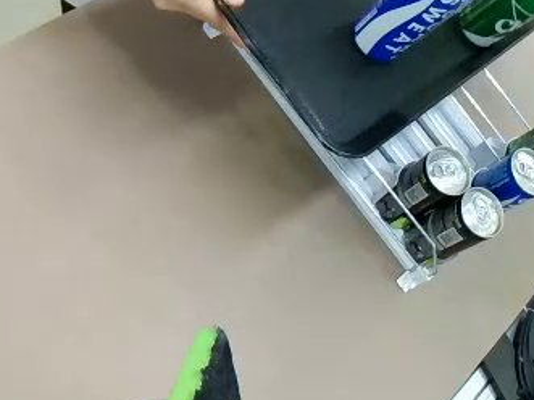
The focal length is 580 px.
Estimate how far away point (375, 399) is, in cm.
57.6
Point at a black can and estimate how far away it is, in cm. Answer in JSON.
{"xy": [465, 221], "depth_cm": 54.7}
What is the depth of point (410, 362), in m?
0.608
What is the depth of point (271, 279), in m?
0.579
